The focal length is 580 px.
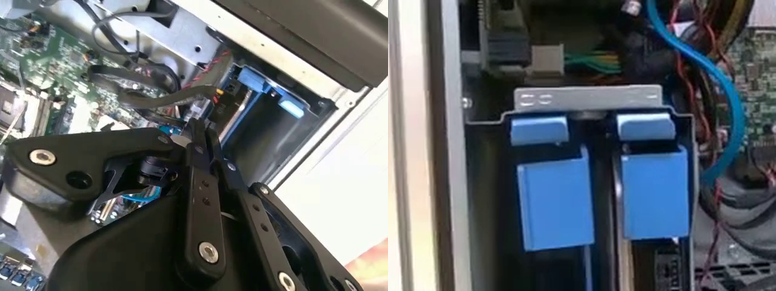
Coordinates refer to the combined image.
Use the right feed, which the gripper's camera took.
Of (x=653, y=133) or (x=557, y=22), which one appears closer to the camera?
(x=653, y=133)

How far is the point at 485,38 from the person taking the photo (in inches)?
7.39

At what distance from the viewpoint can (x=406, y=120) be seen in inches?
12.63

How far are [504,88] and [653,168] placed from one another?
0.064 metres

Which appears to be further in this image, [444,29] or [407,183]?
[407,183]

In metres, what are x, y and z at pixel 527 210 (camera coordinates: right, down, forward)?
(-0.015, 0.019, 0.174)

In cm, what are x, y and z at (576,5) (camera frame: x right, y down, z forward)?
(-0.2, -7.1, 29.5)

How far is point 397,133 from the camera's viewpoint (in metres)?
0.321

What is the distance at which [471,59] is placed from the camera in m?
0.182

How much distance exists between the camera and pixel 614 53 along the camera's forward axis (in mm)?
260

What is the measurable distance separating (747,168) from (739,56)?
2.47 inches

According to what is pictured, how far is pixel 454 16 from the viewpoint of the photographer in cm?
16.1

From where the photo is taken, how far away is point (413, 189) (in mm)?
321

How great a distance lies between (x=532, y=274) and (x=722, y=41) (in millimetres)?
158

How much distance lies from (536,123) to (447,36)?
0.111ft

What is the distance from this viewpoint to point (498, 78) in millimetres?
200

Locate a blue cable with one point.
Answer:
(732,102)

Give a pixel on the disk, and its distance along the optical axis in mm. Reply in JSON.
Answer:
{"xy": [653, 193], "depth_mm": 175}

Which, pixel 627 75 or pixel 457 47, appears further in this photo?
pixel 627 75
